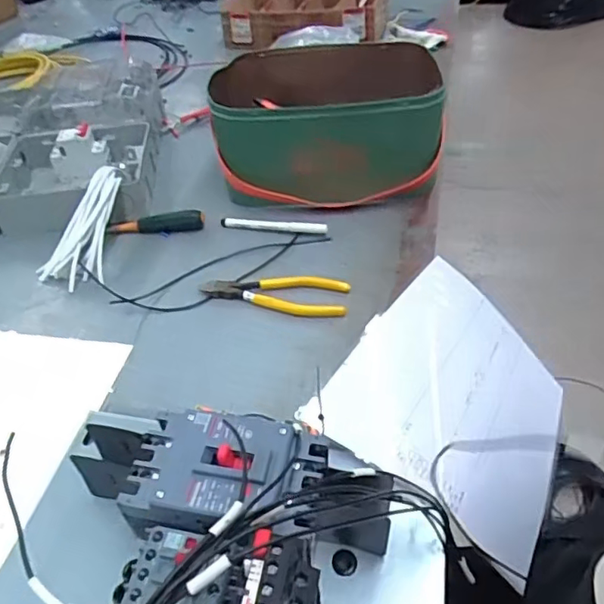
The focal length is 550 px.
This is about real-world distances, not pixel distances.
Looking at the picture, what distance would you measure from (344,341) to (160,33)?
3.211 feet

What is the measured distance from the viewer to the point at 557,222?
1718mm

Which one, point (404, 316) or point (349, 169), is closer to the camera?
point (404, 316)

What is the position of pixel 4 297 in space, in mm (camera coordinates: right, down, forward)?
(-345, -6, 626)

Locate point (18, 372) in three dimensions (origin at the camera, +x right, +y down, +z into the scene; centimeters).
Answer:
(-28.1, 7.0, 53.5)

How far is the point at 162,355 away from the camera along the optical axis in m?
0.555

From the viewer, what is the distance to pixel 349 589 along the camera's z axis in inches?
14.82

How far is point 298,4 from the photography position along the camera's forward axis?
1.189 metres

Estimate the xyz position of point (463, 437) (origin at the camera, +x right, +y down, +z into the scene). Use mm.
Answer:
(135, 113, 466)

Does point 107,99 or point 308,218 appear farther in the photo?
point 107,99

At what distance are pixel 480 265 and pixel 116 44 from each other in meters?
1.141

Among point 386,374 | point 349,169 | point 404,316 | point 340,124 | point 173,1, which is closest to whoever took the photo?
point 386,374

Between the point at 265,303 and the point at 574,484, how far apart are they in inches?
31.66

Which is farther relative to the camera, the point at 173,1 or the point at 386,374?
the point at 173,1

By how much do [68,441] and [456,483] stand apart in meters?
0.334

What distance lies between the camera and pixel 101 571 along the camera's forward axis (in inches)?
15.22

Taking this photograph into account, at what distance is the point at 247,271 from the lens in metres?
0.636

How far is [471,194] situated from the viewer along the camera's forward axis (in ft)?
5.803

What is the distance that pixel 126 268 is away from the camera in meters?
0.674

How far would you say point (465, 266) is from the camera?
1.624 meters

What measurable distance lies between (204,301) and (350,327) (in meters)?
0.162

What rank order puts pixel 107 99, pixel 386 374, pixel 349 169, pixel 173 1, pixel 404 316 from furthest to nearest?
pixel 173 1
pixel 107 99
pixel 349 169
pixel 404 316
pixel 386 374

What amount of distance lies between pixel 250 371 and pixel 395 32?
90.1 centimetres
